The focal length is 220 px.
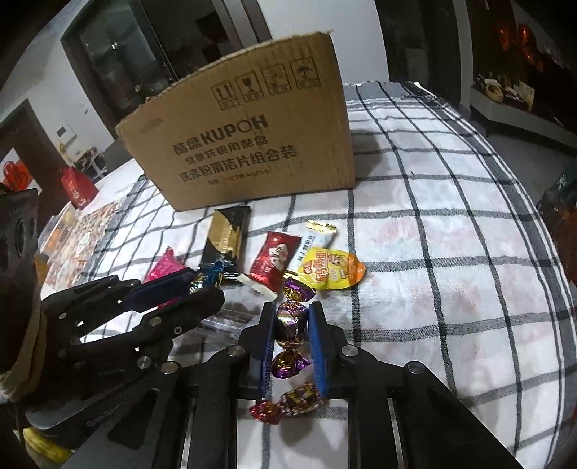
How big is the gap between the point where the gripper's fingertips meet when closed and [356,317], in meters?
0.05

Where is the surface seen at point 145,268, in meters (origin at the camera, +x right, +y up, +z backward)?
(-0.185, -0.025, -0.238)

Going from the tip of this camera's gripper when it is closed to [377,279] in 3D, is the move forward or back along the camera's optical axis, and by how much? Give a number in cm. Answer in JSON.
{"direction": "forward", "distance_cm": 2.6}

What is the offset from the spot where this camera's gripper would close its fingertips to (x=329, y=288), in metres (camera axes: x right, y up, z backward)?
(0.025, 0.009, -0.023)

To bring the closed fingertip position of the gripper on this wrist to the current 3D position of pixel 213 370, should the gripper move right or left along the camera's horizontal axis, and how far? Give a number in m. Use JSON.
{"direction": "left", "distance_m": 0.028}

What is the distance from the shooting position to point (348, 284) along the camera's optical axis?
14.9cm

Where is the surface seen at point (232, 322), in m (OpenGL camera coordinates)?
(-0.042, -0.053, -0.150)

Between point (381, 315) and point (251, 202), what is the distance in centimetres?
18.0

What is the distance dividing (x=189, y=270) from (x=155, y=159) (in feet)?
0.48

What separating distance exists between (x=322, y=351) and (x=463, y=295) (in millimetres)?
122

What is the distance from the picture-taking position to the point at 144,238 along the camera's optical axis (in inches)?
10.97

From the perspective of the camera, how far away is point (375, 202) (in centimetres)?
19.7

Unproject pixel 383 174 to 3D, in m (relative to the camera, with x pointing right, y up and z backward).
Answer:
(0.098, 0.080, -0.216)

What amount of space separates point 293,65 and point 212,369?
17.9 cm

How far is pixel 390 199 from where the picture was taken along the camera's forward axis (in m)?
0.19

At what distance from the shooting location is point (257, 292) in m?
0.18

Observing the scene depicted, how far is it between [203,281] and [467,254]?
8.07 inches

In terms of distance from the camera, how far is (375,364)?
0.230 feet

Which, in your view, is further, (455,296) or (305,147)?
(305,147)

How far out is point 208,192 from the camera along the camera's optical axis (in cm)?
23.8

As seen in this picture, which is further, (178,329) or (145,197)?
(145,197)

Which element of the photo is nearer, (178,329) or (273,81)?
(178,329)

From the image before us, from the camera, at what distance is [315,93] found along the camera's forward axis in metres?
0.13

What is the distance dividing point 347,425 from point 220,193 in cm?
24.7

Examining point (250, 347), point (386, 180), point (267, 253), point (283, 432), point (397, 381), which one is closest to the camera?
point (397, 381)

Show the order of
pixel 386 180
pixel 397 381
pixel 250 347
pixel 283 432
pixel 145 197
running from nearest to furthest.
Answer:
pixel 397 381, pixel 250 347, pixel 283 432, pixel 386 180, pixel 145 197

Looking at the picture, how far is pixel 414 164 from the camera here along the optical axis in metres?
0.21
